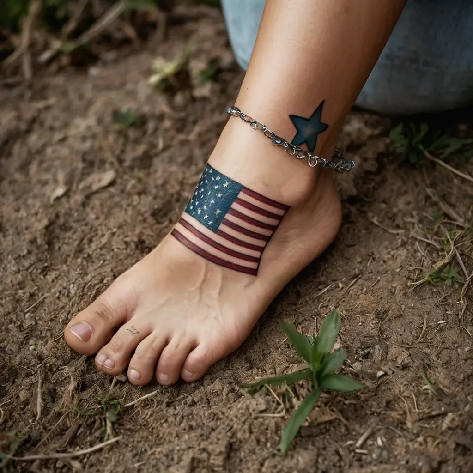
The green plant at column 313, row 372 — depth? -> Approximately 481 mm.
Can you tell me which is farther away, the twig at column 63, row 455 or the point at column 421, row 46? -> The point at column 421, row 46.
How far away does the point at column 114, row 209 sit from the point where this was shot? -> Approximately 647 mm.
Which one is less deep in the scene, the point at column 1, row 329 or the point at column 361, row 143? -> The point at column 1, row 329.
